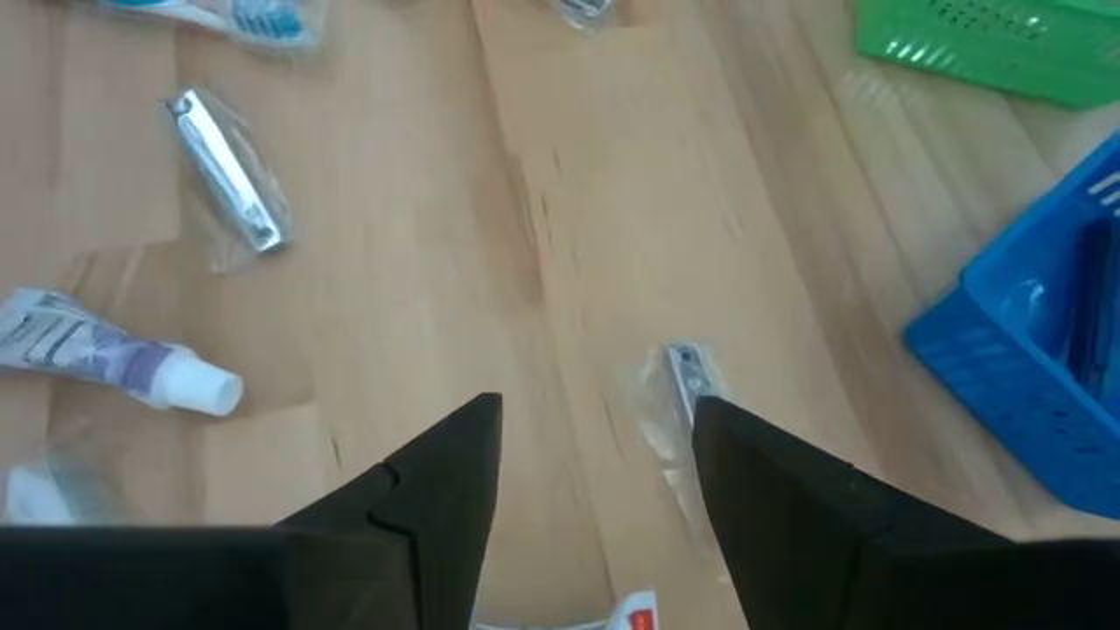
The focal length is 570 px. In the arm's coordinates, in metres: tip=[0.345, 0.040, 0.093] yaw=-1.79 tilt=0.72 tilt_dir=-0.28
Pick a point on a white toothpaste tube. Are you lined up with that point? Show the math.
White toothpaste tube: pixel (60, 340)
Where the gripper would land if lowered straight down: (572, 469)
Offset right in the picture ~ -0.173 m
Offset up in the picture ~ 0.037 m
Picture right, in the arm's axes = (cos(yaw), sin(yaw)) = (cos(-1.79), sin(-1.79)) = (-0.217, -0.976)
Picture up, in the arm's axes = (-sin(yaw), cos(yaw)) = (0.976, -0.217)
Move = offset right * picture right + offset up * picture up = -0.173 * (-0.217, -0.976) + 0.037 * (0.976, -0.217) = (0.074, 0.161) m
Target = tip + move = (0.345, 0.040) + (0.074, 0.161) = (0.419, 0.201) m
Length of the move = sqrt(0.074**2 + 0.161**2) = 0.177 m
Lined up (within 0.02 m)? 0.177 >= 0.02, so no
